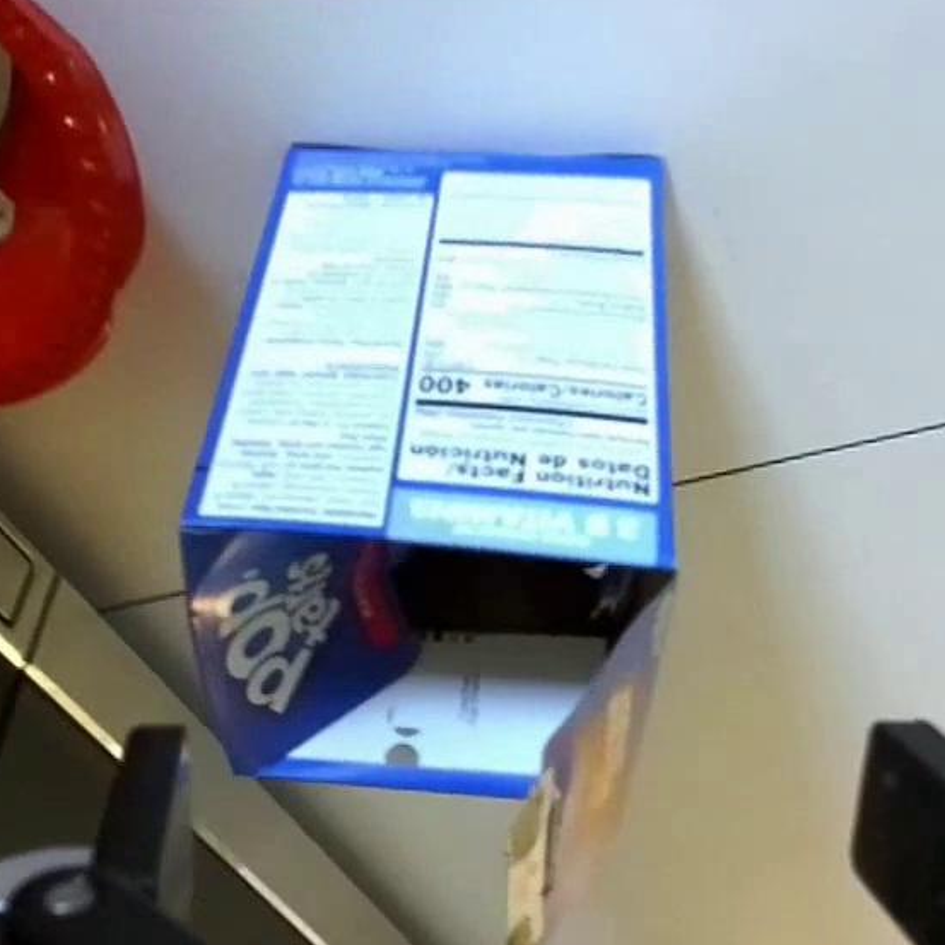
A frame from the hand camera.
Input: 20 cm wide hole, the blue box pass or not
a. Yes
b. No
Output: a.
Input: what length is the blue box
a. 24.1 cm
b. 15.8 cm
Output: b.
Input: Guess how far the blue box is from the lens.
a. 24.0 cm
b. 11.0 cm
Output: a.
